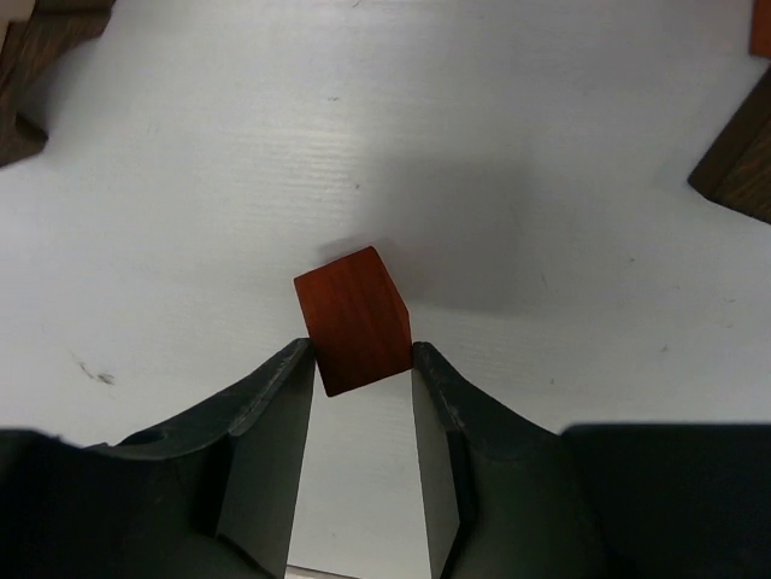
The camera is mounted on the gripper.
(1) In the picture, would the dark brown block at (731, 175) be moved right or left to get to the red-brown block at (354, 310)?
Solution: left
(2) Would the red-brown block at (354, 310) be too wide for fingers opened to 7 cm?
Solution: no
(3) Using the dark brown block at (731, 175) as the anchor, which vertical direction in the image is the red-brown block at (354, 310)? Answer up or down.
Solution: down
